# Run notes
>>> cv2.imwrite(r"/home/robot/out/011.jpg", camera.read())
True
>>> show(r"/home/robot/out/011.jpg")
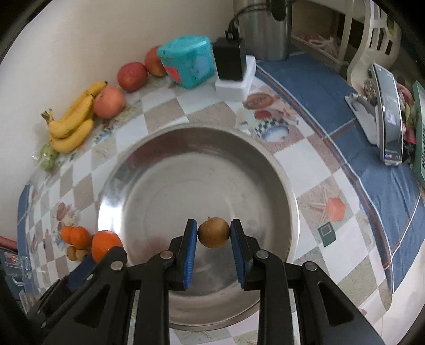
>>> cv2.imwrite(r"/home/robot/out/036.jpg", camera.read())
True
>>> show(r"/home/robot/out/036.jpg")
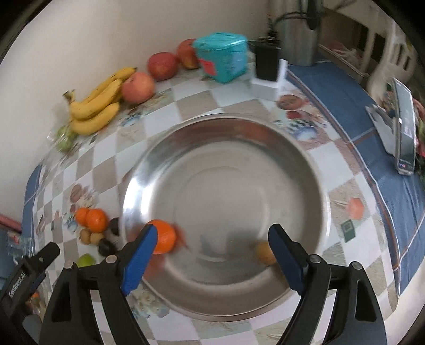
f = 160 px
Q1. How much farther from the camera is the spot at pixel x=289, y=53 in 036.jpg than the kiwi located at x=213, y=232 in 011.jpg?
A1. 129 millimetres

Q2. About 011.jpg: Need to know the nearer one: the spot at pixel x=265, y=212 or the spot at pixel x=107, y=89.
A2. The spot at pixel x=265, y=212

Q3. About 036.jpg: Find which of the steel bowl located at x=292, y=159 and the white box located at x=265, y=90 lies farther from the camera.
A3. The white box

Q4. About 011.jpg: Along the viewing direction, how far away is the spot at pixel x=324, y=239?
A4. About 143 millimetres

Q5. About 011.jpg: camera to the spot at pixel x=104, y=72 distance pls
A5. About 277 millimetres

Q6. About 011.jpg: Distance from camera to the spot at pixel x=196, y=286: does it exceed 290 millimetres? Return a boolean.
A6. False

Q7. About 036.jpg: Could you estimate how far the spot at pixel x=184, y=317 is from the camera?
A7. About 143 millimetres

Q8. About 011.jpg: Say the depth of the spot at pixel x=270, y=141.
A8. About 196 millimetres

